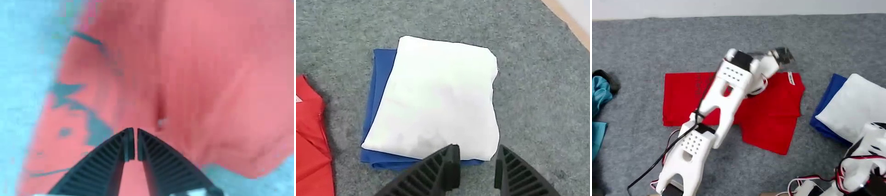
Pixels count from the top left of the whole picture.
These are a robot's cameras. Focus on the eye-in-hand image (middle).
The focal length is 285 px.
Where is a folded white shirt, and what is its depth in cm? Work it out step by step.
Location: (438, 96)
Endpoints: (383, 93), (494, 108)
Size in pixels = √((494 - 383)² + (108 - 93)²) = 112 px
Actual size ≈ 12.0 cm
Depth = focal length × actual size / size in pixels = 285 × 12.0 / 112 = 30.5 cm
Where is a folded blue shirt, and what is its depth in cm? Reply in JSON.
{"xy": [377, 75], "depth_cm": 32.3}
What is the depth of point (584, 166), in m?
0.354
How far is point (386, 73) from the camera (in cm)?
32.3
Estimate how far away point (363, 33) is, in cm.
35.6
